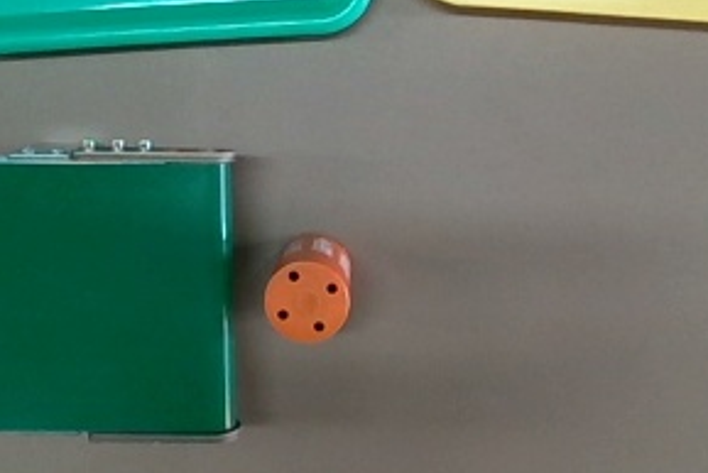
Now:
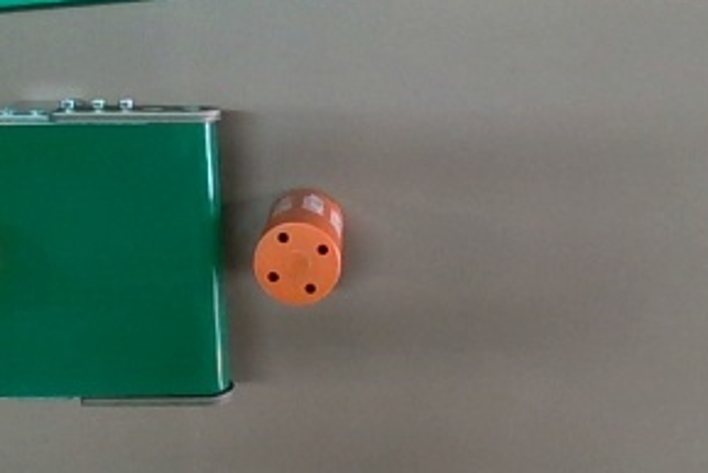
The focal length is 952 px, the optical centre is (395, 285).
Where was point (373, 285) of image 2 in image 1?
[379, 329]
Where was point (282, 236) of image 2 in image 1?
[293, 275]
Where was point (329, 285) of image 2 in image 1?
[338, 324]
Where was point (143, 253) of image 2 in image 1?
[156, 290]
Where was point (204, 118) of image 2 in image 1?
[219, 159]
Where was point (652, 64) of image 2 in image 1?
[652, 117]
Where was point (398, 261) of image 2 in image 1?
[403, 305]
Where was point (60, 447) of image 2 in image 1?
out of view
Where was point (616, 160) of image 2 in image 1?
[617, 209]
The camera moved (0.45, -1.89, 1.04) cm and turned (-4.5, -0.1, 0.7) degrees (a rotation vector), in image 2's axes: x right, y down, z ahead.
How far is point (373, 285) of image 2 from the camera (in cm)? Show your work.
Same point in image 1: (379, 329)
Lens distortion: small
Without the rotation = (379, 329) rotated by (4.5, 0.1, -0.7) degrees = (381, 254)
Disparity in y = 254 - 285 = -31 px
Pixels from centre = 254 - 285 = -31 px
Depth = (focal length · move down - pixels from centre · move ahead) / disparity = (952 · (-1.89) - (-31) · 1.04) / (-31) = (-1799.28 - (-32.24)) / (-31) = -1767.04 / (-31) = 57.0 cm
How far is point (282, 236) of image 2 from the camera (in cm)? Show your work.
Same point in image 1: (293, 275)
Lens distortion: small
Without the rotation = (293, 275) rotated by (4.5, 0.1, -0.7) degrees = (294, 201)
Disparity in y = 201 - 236 = -35 px
Pixels from centre = 201 - 285 = -84 px
Depth = (focal length · move down - pixels from centre · move ahead) / disparity = (952 · (-1.89) - (-84) · 1.04) / (-35) = (-1799.28 - (-87.36)) / (-35) = -1711.92 / (-35) = 48.9 cm
